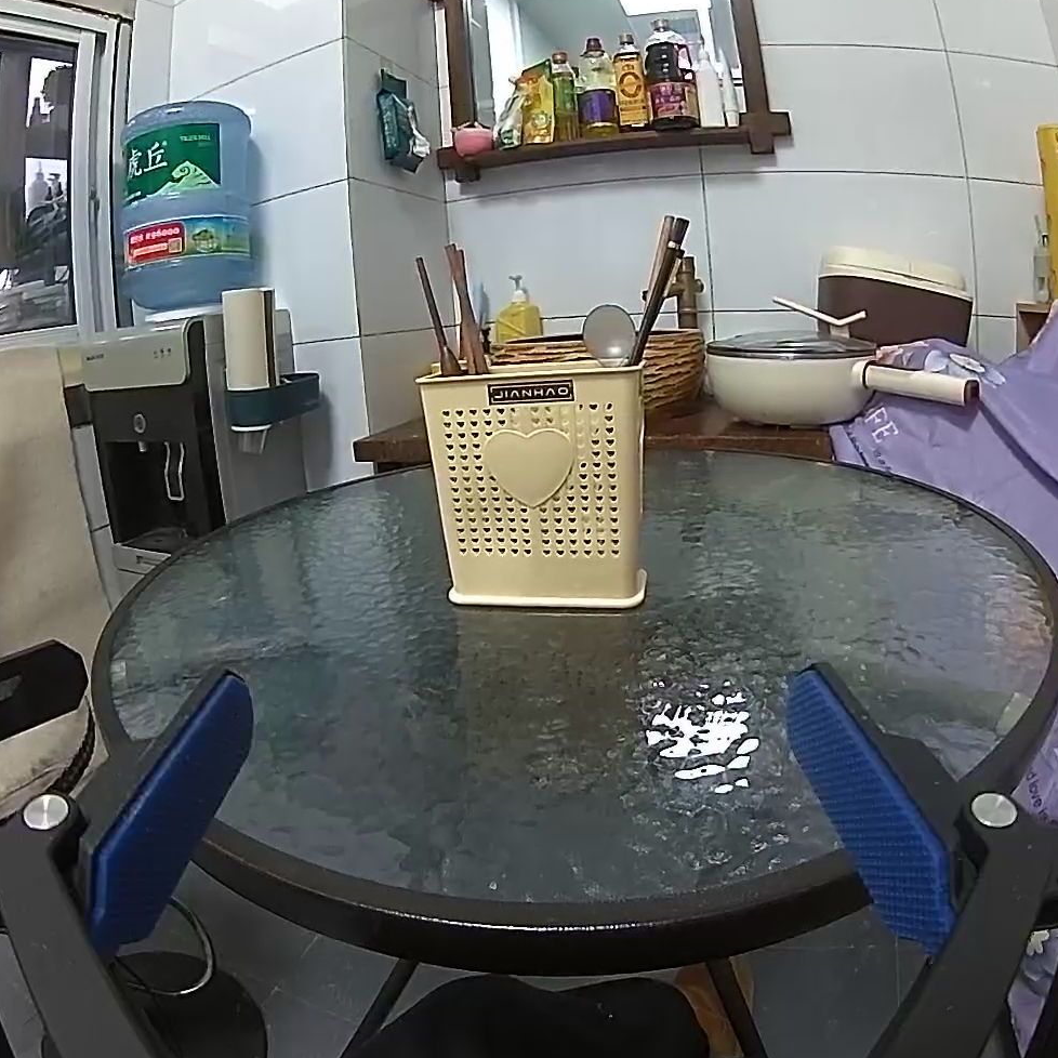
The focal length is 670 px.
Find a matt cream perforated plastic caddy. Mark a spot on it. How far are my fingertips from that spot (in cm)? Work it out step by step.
Where the fingertips would meet: at (523, 660), depth ≈ 12.9 cm
Matt cream perforated plastic caddy: at (538, 449), depth ≈ 41.1 cm
Forward = object depth - fingertip depth = 41.1 - 12.9 = 28.2 cm
Right of the fingertips ≈ 1.1 cm
Down from the fingertips ≈ -5.3 cm
Total distance = √(forward² + right² + down²) = √(28.2² + 1.1² + (-5.3)²) = 28.7 cm
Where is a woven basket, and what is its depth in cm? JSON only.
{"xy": [676, 352], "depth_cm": 105.1}
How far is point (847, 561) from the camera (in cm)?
46.4
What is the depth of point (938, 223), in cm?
112.1
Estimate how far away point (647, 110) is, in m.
1.195
